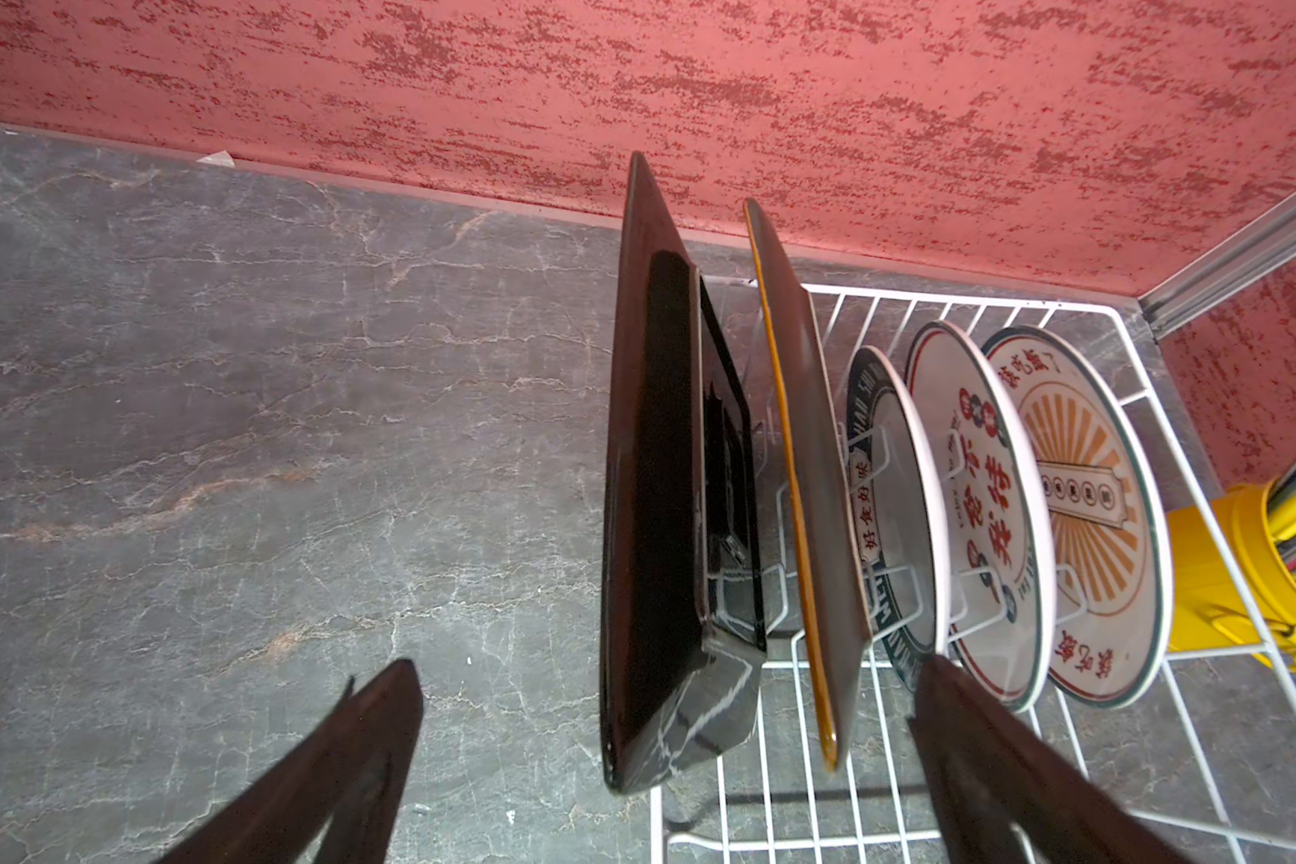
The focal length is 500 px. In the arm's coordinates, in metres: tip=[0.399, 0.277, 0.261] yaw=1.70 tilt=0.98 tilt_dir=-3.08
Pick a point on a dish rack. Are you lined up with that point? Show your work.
Dish rack: at (797, 821)
Going straight down, the gripper lands at: (643, 694)
Gap right in the image ≈ 0.104 m
Gap up in the image ≈ -0.060 m
Image right, in the arm's axes = (cos(yaw), sin(yaw)) = (cos(1.70), sin(1.70)) = (-0.129, 0.992)
Image up, in the arm's axes = (-sin(yaw), cos(yaw)) = (-0.992, -0.129)
Move = gap right × image right + gap up × image up = 0.104 × (-0.129, 0.992) + (-0.060) × (-0.992, -0.129) = (0.046, 0.111) m
New position = tip + move = (0.399, 0.277) + (0.046, 0.111) = (0.445, 0.388) m
Distance to move = √(0.046² + 0.111²) = 0.120 m
Lined up (within 0.02 m)? 0.120 ≥ 0.02, so no
